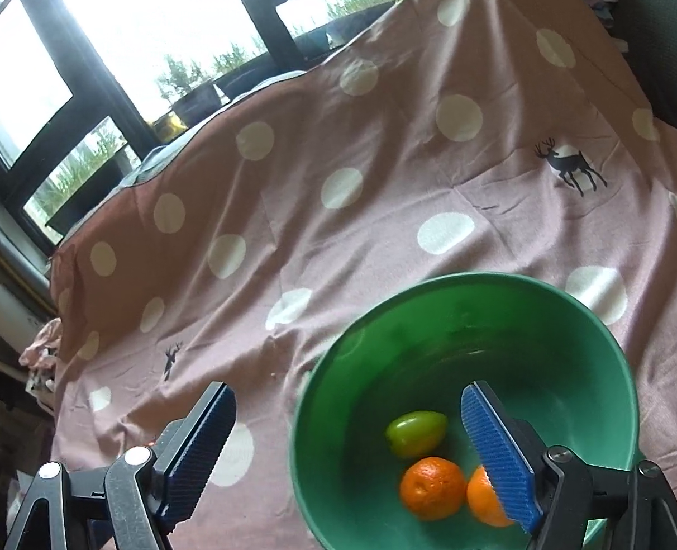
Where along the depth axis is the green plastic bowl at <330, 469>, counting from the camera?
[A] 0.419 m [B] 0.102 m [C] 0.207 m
C

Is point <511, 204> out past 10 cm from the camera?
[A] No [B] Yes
B

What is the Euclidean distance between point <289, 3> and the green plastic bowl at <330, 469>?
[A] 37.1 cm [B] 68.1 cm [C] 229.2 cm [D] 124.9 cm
D

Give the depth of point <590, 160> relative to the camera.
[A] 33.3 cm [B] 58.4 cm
A

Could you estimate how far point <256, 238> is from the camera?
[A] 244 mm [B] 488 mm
B

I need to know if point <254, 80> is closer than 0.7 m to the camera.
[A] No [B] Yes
A

